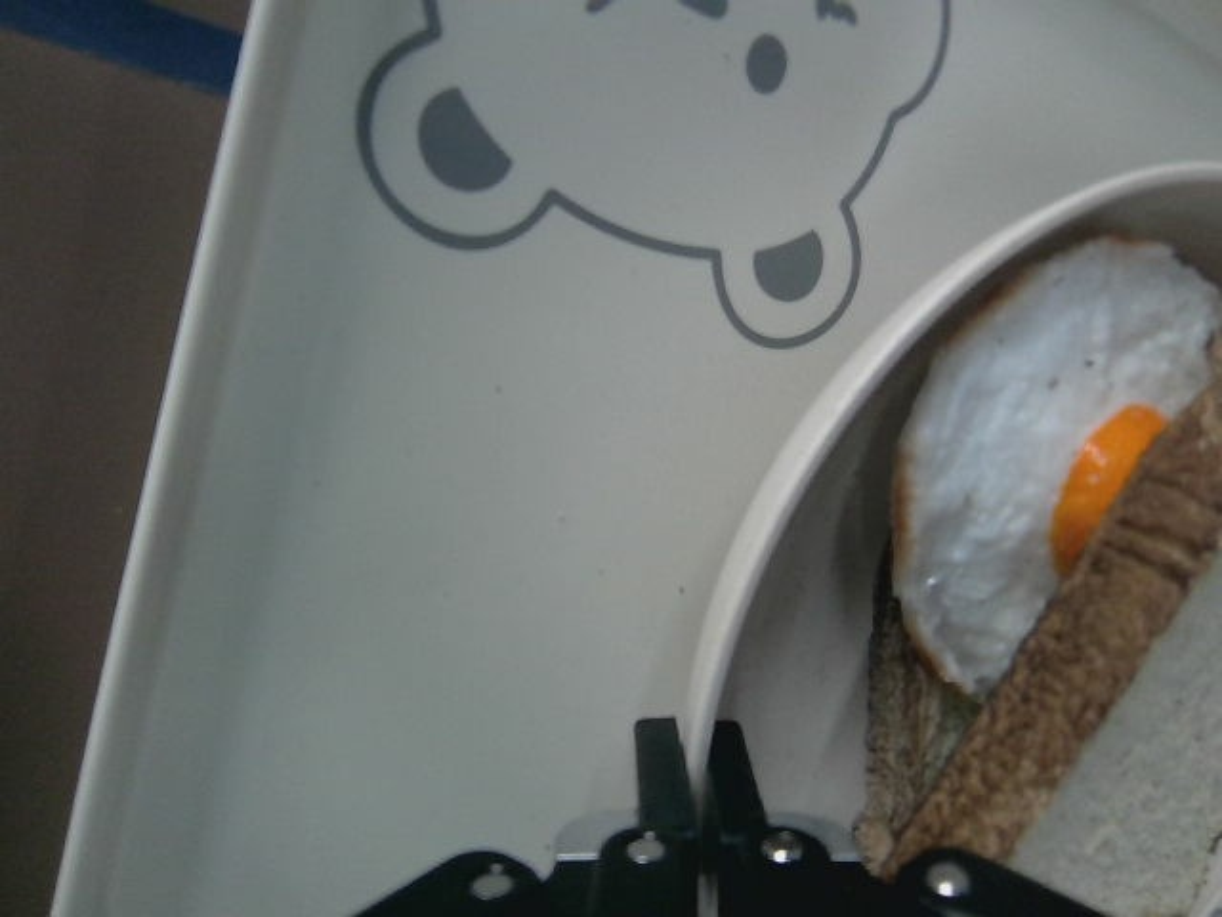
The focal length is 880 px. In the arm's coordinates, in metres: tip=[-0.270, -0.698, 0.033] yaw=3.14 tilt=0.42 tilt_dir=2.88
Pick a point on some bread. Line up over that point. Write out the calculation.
Bread: at (1016, 782)
Spot straight below the gripper: (611, 699)
Gap right in the picture ≈ 0.043 m
Gap up in the picture ≈ 0.007 m, after correcting for the viewing angle (in raw pixels, the point is below the landing spot)
Picture right, in the arm's axes = (cos(yaw), sin(yaw)) = (cos(3.14), sin(3.14)) = (-1.000, 0.002)
Picture up, in the arm's axes = (-sin(yaw), cos(yaw)) = (-0.002, -1.000)
Move = gap right × picture right + gap up × picture up = 0.043 × (-1.000, 0.002) + 0.007 × (-0.002, -1.000) = (-0.043, -0.007) m
New position = tip + move = (-0.270, -0.698) + (-0.043, -0.007) = (-0.313, -0.705) m
Length of the move = √((-0.043)² + (-0.007)²) = 0.044 m
Lined up already (within 0.02 m)? 0.044 ≥ 0.02, so no
